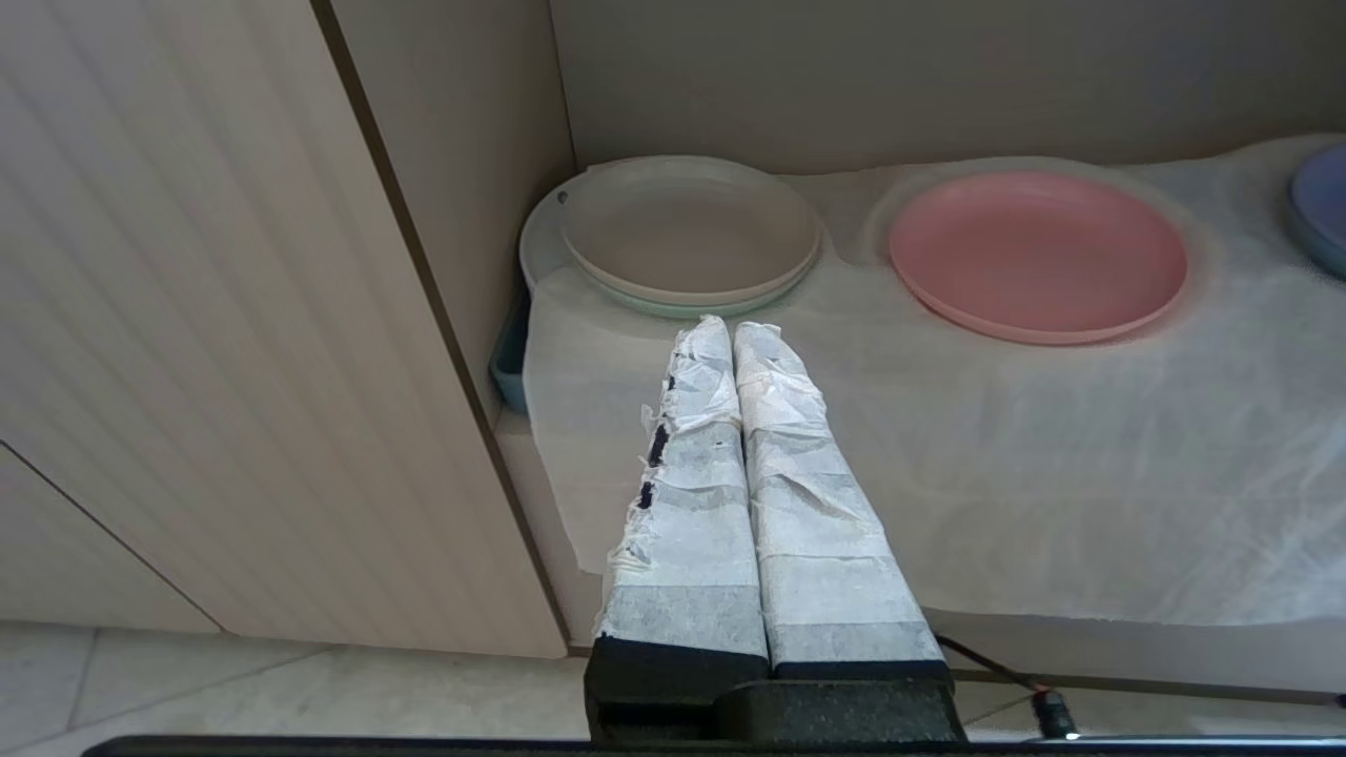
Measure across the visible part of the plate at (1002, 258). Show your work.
Actual span ≈ 19.2 cm
Edge pixels: (891, 258), (1187, 258)
Span in pixels = 1187 - 891 = 296 px
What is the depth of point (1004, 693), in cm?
71.5
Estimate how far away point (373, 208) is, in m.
0.32
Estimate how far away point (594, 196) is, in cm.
55.0
